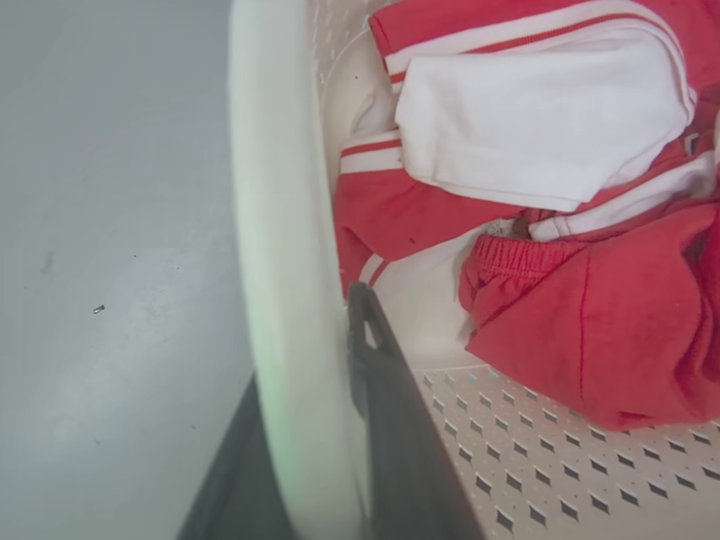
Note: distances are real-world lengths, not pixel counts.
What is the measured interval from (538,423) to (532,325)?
2.01 inches

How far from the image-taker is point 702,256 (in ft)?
0.606

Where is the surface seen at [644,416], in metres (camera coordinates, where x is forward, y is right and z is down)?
(0.193, 0.134, 0.069)

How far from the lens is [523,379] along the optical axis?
225 mm

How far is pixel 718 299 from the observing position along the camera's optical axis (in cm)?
18.1

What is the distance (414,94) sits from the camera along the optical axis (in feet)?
0.608

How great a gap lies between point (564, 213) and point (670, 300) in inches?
2.35

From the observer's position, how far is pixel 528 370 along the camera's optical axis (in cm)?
22.2

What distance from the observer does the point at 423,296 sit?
25.1cm

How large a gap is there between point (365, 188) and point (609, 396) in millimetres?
153

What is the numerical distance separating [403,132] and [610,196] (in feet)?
0.339

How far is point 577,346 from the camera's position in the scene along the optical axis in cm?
19.9

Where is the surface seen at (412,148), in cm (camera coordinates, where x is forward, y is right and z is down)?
(19.5, 2.5, -5.8)

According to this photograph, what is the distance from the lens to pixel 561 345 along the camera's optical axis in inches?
8.05

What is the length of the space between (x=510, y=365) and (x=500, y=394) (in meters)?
0.018

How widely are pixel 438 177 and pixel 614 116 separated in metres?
0.080

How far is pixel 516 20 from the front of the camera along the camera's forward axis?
0.179 metres

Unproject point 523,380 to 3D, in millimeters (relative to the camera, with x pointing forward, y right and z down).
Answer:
(226, 89, 60)
